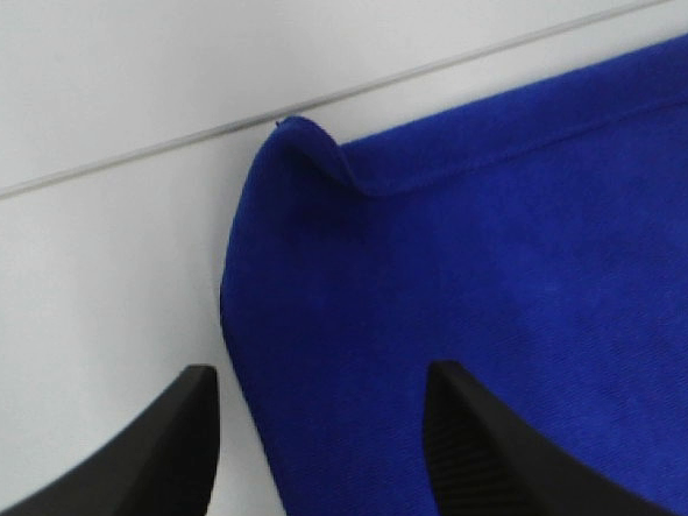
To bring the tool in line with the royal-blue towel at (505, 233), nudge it right.
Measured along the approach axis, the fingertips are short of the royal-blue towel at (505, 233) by 128 mm.
